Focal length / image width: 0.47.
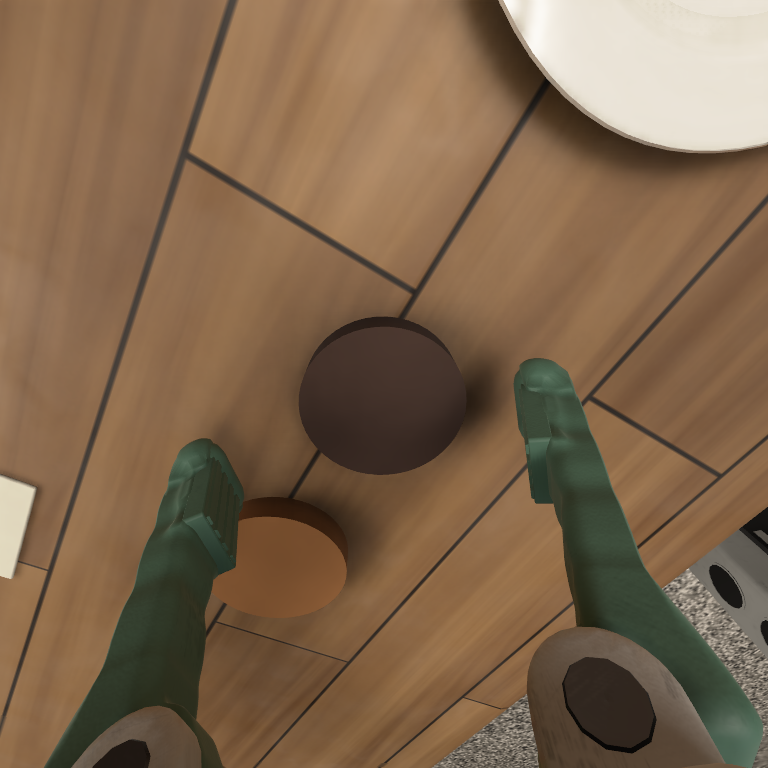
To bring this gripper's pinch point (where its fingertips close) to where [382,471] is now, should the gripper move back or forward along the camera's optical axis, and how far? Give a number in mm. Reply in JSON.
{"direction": "forward", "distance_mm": 27}

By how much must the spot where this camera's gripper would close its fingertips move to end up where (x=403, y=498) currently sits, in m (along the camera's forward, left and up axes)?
(0.052, -0.014, -0.039)

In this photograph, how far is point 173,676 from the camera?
0.069 m

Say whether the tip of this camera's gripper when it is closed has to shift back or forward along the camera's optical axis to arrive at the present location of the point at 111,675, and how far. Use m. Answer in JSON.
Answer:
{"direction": "back", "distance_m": 0.069}

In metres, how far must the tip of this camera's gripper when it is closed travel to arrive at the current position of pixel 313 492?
0.067

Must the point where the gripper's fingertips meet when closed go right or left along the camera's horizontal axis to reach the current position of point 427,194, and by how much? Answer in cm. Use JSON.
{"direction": "right", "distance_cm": 2.0}

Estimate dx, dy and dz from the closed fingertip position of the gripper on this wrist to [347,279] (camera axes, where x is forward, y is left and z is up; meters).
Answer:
(0.006, 0.009, 0.057)

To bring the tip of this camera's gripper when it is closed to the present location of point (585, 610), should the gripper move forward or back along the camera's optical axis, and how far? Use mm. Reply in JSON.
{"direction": "back", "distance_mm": 77}

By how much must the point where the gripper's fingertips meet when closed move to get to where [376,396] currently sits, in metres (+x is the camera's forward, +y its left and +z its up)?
(0.012, -0.002, 0.013)

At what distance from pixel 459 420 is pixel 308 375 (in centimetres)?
6.2

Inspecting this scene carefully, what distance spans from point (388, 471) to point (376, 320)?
0.213 ft

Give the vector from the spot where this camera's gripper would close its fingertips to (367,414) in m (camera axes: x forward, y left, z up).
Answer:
(0.015, 0.002, 0.005)

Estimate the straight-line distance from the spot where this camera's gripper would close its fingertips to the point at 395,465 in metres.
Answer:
0.033

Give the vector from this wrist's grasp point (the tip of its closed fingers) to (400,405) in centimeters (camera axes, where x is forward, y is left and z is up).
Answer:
(1.4, -1.1, 0.9)

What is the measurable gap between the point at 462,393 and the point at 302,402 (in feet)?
0.205

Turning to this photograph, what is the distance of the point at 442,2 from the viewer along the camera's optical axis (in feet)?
0.357

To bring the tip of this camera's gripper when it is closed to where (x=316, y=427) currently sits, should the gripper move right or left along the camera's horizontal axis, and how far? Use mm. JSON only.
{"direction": "left", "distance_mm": 22}

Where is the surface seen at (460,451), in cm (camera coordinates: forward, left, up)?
(17.6, -3.6, -3.1)

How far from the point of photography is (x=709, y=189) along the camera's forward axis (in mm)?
132

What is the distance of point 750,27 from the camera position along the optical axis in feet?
0.352
